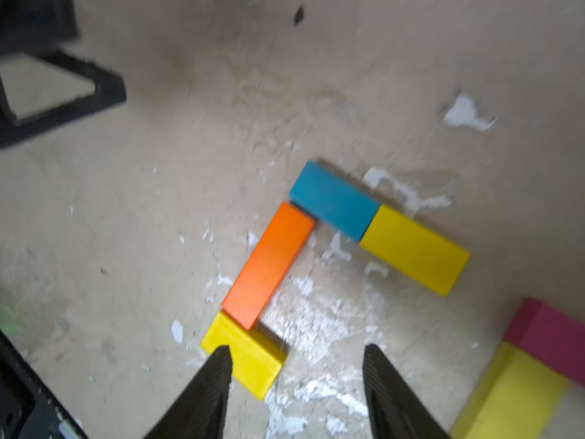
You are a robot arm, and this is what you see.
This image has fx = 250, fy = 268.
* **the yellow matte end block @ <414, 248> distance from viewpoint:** 16.0 cm
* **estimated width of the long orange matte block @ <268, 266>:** 2.9 cm
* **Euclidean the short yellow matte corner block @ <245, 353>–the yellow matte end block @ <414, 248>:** 13.6 cm
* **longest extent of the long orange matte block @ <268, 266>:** 9.1 cm
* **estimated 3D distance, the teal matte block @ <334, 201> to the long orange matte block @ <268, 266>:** 6.5 cm
